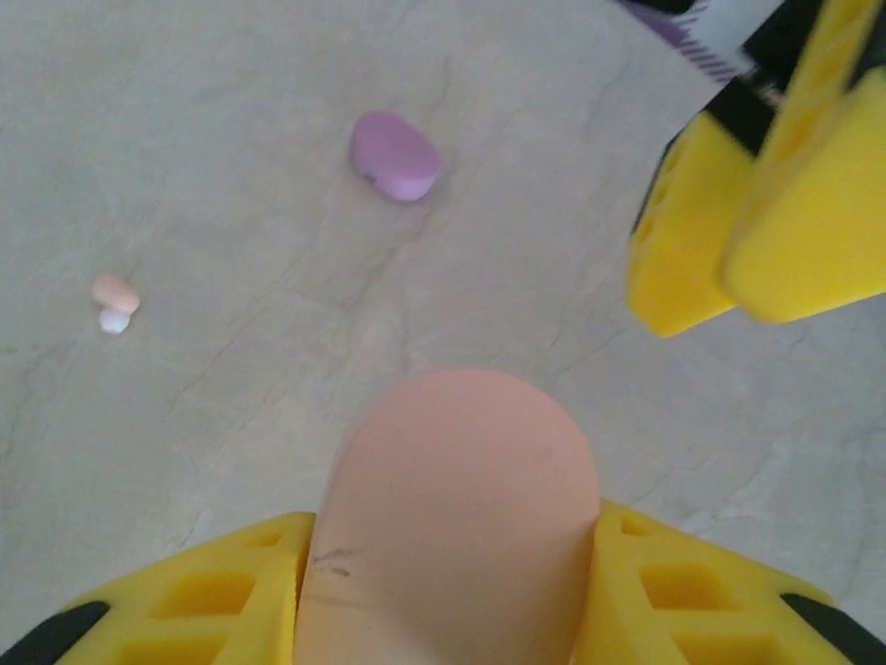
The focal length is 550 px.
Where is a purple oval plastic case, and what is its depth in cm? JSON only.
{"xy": [392, 153], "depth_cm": 32.6}
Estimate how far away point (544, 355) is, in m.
0.324
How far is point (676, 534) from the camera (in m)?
0.074
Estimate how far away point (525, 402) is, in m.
0.081
